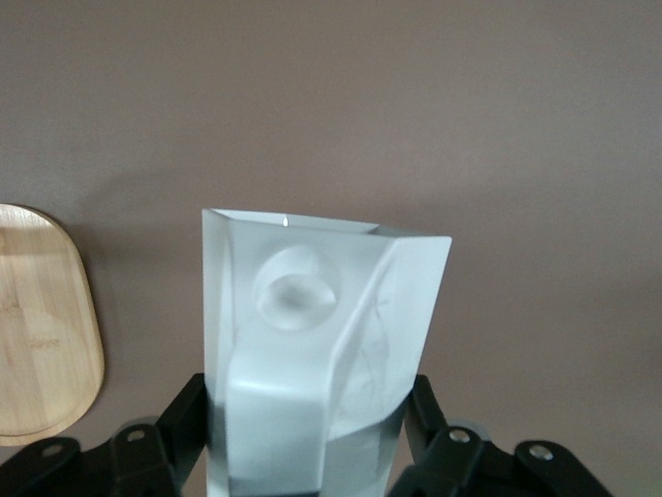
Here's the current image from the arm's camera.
Q: Seen from the camera, which is farther off, the cup @ (311, 353) or the point at (588, 204)?
A: The point at (588, 204) lies farther out.
Q: Which is closest to the camera between the point at (92, 415) and the point at (473, 68)?
A: The point at (92, 415).
Q: So how far away from us is the point at (397, 385) in this picture?
A: 129 millimetres or so.
Q: Tell me how far into the scene the point at (544, 326) sits, measured from the camera.
A: It's 511 millimetres away.
Q: Would the point at (415, 298) be farther from the viewpoint than the point at (291, 123)? True or false?
A: false
Q: How far from the cup @ (311, 353) is the point at (397, 385)?
A: Straight line: 37 millimetres.
